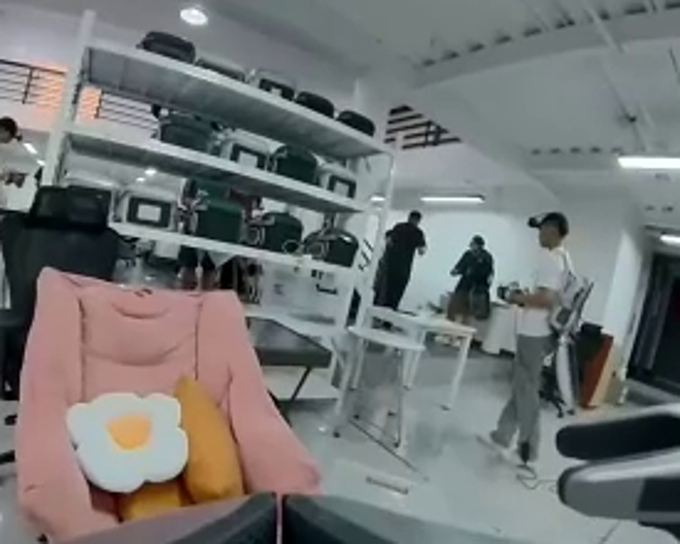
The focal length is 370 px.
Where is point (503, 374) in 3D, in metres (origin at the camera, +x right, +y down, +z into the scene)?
(2.313, 1.391, 5.015)

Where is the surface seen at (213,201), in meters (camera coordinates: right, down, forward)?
(-0.695, -0.406, 1.999)

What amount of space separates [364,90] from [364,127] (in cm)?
69.7

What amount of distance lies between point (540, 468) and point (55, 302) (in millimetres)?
3007

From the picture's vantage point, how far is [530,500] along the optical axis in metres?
1.88

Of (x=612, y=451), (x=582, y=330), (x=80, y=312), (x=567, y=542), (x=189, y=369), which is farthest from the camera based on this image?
(x=582, y=330)

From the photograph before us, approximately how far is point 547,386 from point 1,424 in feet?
16.75

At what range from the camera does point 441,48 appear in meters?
2.89

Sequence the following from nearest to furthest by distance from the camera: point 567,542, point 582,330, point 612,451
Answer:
1. point 612,451
2. point 567,542
3. point 582,330

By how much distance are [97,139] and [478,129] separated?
3662mm

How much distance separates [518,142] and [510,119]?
57.6cm

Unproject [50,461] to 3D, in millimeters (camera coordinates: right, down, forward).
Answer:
(-523, 345, 505)

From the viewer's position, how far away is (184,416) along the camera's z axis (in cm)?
80.1

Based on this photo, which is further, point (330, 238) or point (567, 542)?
point (330, 238)

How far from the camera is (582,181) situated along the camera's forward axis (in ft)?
15.29

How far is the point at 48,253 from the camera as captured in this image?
4.064 feet

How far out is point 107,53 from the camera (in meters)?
1.48

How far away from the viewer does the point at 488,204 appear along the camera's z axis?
5810 millimetres

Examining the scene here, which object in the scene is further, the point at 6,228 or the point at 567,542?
the point at 567,542

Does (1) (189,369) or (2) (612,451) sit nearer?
(2) (612,451)

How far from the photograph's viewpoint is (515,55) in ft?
8.24

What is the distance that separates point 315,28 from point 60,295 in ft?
8.83

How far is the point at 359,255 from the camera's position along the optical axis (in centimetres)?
266.5
